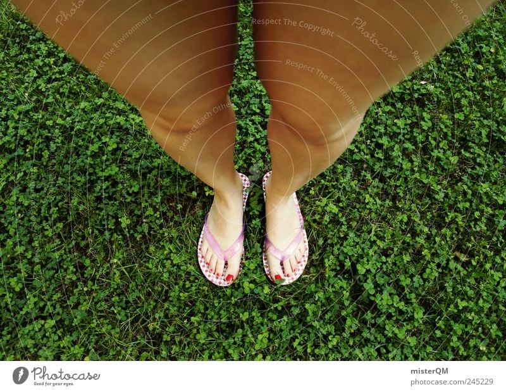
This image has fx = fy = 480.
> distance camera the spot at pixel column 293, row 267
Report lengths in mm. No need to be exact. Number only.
1027
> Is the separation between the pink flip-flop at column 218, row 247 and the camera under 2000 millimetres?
Yes.
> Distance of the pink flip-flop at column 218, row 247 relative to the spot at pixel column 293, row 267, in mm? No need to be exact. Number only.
167
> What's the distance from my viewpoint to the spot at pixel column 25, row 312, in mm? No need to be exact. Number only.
999
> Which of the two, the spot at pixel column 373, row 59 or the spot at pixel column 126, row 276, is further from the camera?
spot at pixel column 126, row 276
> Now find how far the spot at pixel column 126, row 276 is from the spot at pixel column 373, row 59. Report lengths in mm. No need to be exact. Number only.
701
